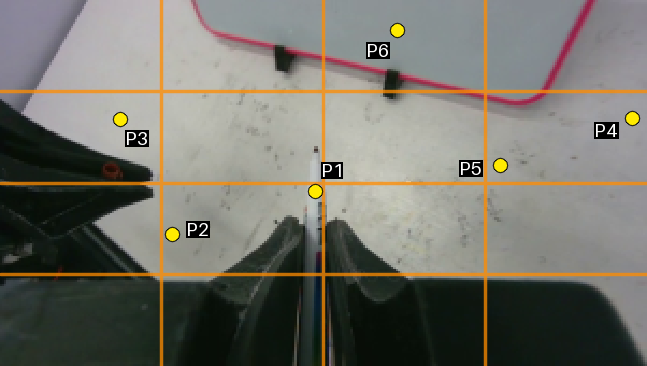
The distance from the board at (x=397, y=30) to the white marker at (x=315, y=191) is 9.0in.
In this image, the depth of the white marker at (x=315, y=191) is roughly 6.1in.
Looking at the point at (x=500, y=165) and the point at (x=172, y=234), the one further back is the point at (x=172, y=234).
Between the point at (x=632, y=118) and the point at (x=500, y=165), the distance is 4.5in.
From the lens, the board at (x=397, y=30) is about 12.2in away.
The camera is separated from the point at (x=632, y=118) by 11.4in.
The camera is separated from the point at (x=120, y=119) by 19.9in.
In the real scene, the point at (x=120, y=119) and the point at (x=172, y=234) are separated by 8.5in, point to point.
